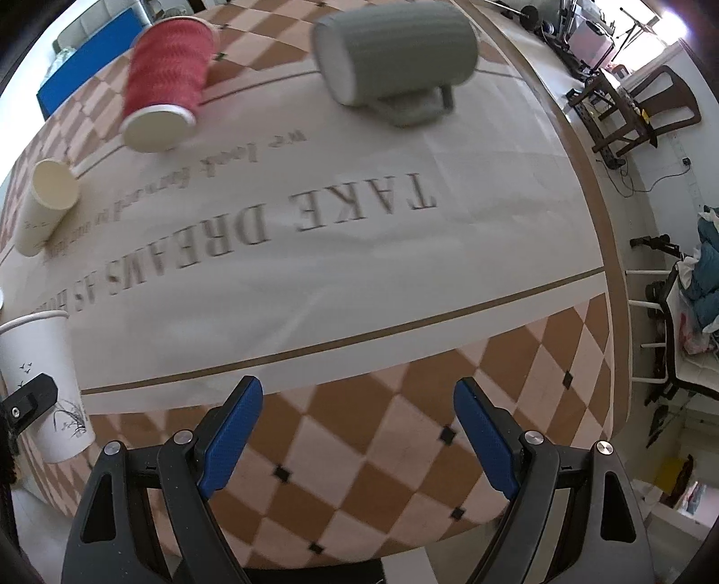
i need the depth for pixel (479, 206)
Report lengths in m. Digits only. 0.177
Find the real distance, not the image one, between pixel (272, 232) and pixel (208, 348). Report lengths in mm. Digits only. 87
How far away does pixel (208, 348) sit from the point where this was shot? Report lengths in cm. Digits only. 16.2
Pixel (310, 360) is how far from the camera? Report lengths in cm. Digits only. 16.7
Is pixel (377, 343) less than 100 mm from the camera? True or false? False.
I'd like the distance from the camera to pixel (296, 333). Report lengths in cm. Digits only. 16.7
